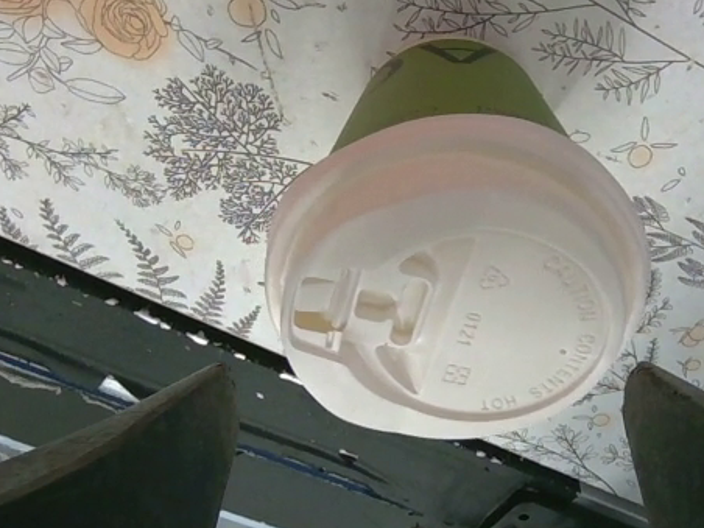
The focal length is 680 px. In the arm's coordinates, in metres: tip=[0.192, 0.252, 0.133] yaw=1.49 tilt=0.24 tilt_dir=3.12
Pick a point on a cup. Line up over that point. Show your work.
Cup: at (461, 270)
Spot straight below the gripper: (430, 343)
Gap right in the image ≈ 0.007 m
Gap up in the image ≈ 0.022 m
Image right, in the arm's axes = (cos(yaw), sin(yaw)) = (cos(1.49), sin(1.49)) = (0.081, 0.997)
Image up, in the arm's axes = (-sin(yaw), cos(yaw)) = (-0.997, 0.081)
Move = gap right · image right + gap up · image up = 0.007 · (0.081, 0.997) + 0.022 · (-0.997, 0.081) = (-0.021, 0.009) m
Goal = tip + move = (0.192, 0.252) + (-0.021, 0.009) = (0.171, 0.261) m
Length of the move = √((-0.021)² + 0.009²) = 0.023 m
Lined up to begin with (within 0.02 m)? 0.023 ≥ 0.02, so no
